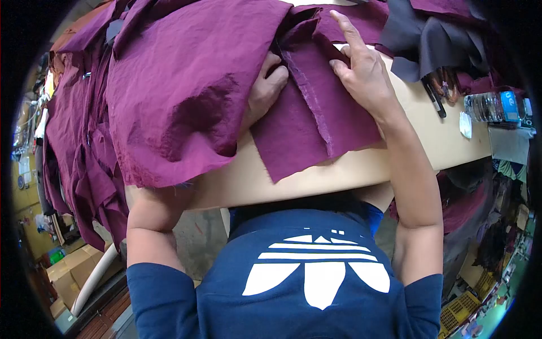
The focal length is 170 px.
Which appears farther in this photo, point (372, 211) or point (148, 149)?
point (372, 211)

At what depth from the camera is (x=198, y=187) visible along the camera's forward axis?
9.07 inches

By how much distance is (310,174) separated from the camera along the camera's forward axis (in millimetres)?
224

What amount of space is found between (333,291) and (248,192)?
0.17m

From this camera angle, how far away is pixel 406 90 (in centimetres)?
19.1

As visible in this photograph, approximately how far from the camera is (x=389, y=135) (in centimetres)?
16.4

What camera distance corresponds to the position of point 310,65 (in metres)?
0.20

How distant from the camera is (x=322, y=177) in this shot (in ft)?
0.73

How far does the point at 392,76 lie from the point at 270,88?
7.81 inches

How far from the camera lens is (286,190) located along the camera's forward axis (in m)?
0.23

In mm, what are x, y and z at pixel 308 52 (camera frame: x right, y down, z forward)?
(43, -172, 190)

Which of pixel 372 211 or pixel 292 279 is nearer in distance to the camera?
pixel 292 279

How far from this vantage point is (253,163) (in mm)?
226

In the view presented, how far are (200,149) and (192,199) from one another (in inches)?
4.31

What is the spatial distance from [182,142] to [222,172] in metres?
0.09

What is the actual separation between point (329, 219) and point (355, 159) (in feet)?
0.31

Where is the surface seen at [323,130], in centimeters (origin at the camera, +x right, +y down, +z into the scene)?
(5.9, -6.0, 21.0)

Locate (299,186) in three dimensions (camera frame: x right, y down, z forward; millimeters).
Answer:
(29, 12, 226)

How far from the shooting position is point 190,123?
14.4 cm

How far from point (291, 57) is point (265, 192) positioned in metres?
0.19
